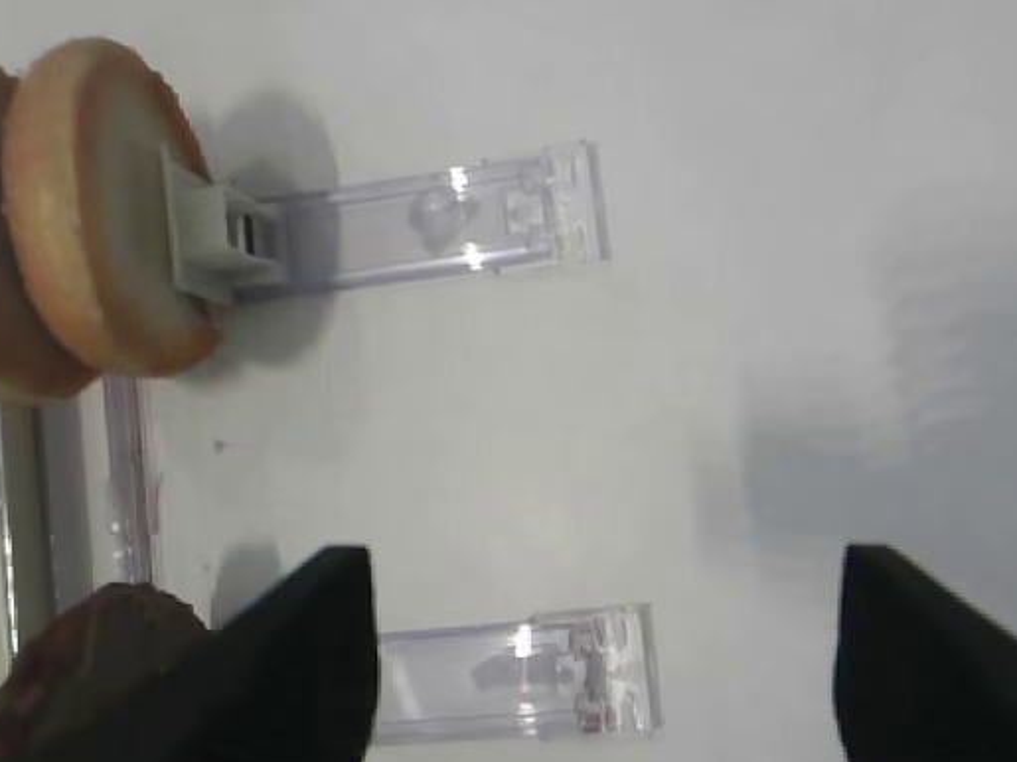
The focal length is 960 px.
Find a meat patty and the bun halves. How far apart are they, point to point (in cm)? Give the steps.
Meat patty: at (89, 658), depth ≈ 25.4 cm
Bun halves: at (79, 214), depth ≈ 23.3 cm
Gap across the image ≈ 11.2 cm
Depth gap = 25.4 − 23.3 = 2.1 cm
Total distance = √(gap across the image² + depth gap²) = √(11.2² + 2.1²) = 11.4 cm
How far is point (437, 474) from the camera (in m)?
0.31
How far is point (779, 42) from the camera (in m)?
0.30
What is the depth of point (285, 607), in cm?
9.9
